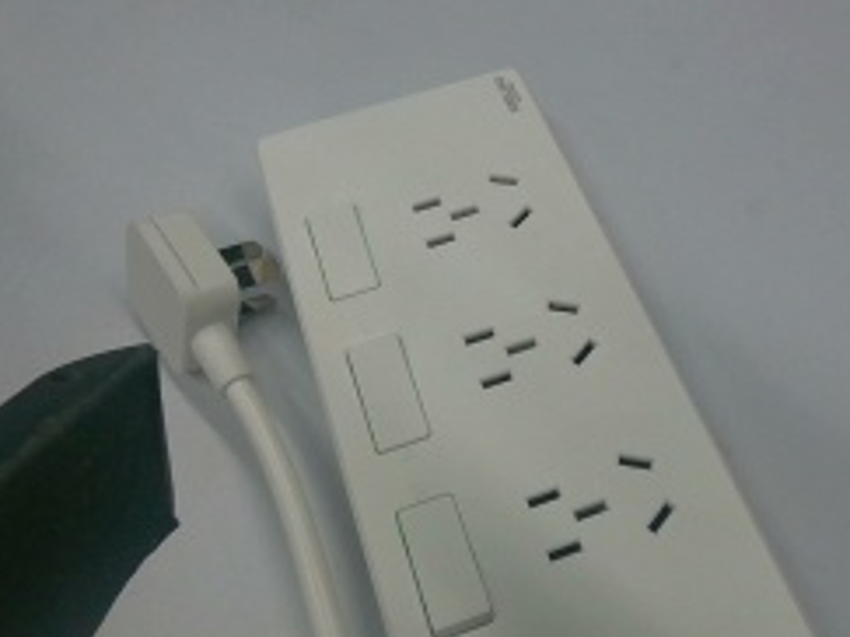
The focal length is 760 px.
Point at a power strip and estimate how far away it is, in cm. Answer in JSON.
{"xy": [547, 428], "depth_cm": 18.1}
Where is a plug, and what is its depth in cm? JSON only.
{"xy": [180, 285], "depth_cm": 19.0}
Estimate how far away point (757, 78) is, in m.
0.262
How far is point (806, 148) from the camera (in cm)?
24.7
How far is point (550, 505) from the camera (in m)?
0.172
